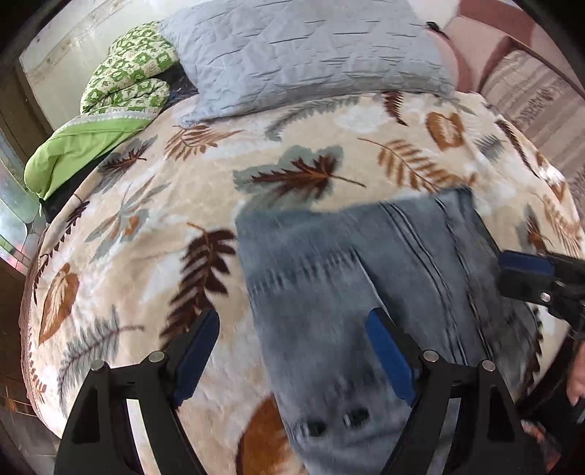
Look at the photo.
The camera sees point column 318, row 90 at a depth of 34.8cm.
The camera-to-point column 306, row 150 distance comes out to 28.8cm.
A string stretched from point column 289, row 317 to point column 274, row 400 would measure 7.2cm.
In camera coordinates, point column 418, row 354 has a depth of 7.0cm.
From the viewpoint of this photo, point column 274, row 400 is 14.2cm away.
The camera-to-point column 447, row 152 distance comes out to 27.5cm.
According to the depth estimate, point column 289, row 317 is 13.9cm from the camera.
